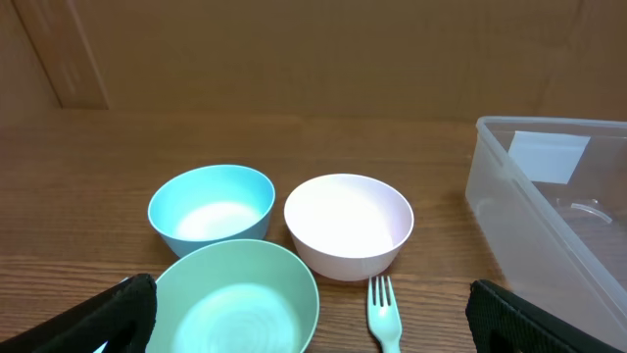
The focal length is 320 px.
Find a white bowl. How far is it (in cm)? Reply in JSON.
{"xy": [349, 215], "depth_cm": 34.4}
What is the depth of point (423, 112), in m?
0.584
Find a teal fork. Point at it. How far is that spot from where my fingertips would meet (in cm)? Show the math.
Where the fingertips would meet: pixel (311, 290), depth ≈ 9.5 cm
Teal fork: pixel (384, 317), depth ≈ 24.6 cm
Ahead = object depth − fingertip depth = 24.6 − 9.5 = 15.1 cm
Right of the fingertips ≈ 5.5 cm
Down from the fingertips ≈ 7.5 cm
Total distance = √(ahead² + right² + down²) = √(15.1² + 5.5² + 7.5²) = 17.7 cm
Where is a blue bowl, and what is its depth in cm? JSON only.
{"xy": [210, 207], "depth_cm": 36.0}
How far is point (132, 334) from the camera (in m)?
0.084
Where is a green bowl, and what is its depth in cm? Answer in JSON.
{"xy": [238, 300], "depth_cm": 26.2}
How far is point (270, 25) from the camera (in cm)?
51.5
